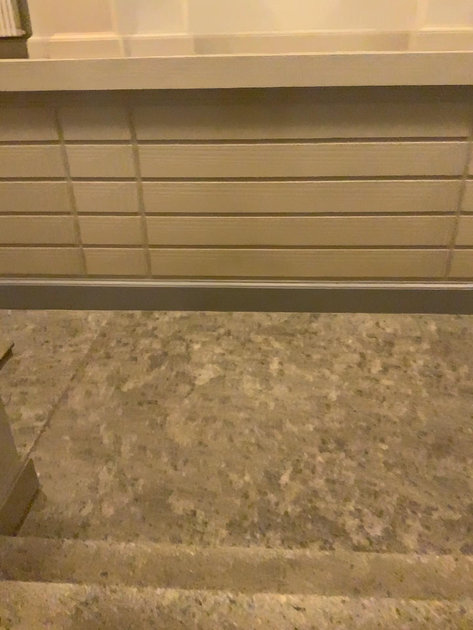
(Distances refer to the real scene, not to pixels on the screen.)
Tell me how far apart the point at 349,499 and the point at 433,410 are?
1.07 meters

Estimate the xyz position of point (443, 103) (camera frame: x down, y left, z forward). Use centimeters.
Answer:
(-159, -161, 406)

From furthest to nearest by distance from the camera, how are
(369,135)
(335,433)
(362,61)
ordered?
(369,135), (362,61), (335,433)

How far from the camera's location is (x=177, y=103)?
417 cm

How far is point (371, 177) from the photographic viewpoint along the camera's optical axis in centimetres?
435

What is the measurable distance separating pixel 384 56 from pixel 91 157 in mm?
2466

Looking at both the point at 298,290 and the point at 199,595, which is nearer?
the point at 199,595

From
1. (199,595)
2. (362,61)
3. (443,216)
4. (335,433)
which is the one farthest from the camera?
(443,216)

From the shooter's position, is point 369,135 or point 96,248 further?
point 96,248

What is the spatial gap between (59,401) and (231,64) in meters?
2.83

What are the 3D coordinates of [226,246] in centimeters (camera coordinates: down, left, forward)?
(-56, 8, 472)

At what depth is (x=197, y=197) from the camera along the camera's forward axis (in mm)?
4527

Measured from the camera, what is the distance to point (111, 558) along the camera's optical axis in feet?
8.07

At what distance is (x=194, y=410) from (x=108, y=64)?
2682 mm

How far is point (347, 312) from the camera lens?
16.0 feet

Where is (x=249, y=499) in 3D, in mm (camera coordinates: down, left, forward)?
(1074, -75, 2939)

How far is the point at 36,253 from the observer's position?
4844 millimetres

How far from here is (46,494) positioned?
3004 millimetres

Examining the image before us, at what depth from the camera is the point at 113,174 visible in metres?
4.47

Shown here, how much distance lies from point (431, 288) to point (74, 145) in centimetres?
336

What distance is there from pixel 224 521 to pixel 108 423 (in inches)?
46.3

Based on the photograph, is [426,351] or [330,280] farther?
[330,280]

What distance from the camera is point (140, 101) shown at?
418 centimetres
